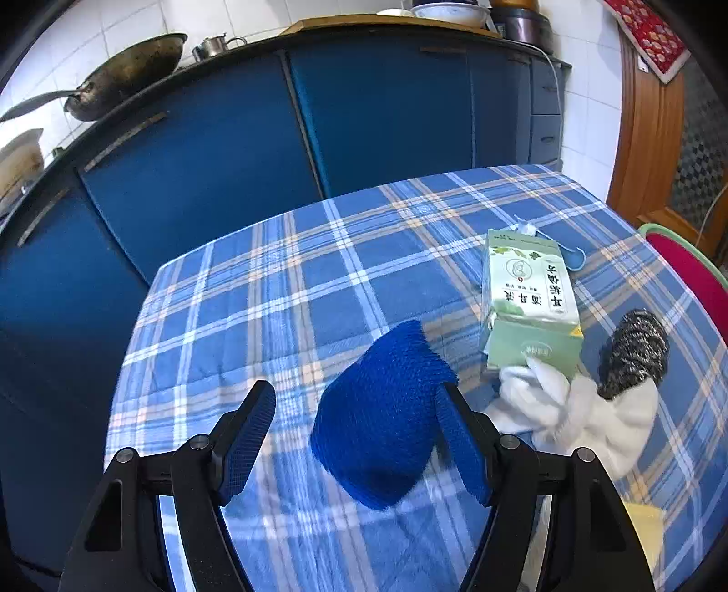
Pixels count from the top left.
Distance to pixel (x=193, y=162) exceeds distance to the light blue spoon seen at (x=569, y=255) by how much? Roughly is fine.
Around 16 cm.
Which one is more distant from the lens: the checked tablecloth seen at (x=296, y=283) or the blue fuzzy cloth seen at (x=382, y=419)?
The checked tablecloth.
Range to pixel (x=332, y=273)? Roughly is fine.
Around 24 cm.
How far does pixel (x=175, y=426) lie from the point of view of this shot? Roughly is fine.
Around 15 cm.
How much farther from the camera is pixel (x=422, y=83) than pixel (x=340, y=492)? Roughly is fine.
Around 38 cm.
Could you work out the distance between the checked tablecloth seen at (x=296, y=283) and the blue fuzzy cloth seen at (x=382, y=419)? Roughly is fine.
Around 15 cm.
What's the distance between pixel (x=175, y=426) and the light blue spoon seen at (x=569, y=255)? Roughly is fine.
Around 35 cm.
Compute the depth of pixel (x=595, y=271) in camera coordinates. Roughly is fine.
Around 19 cm.
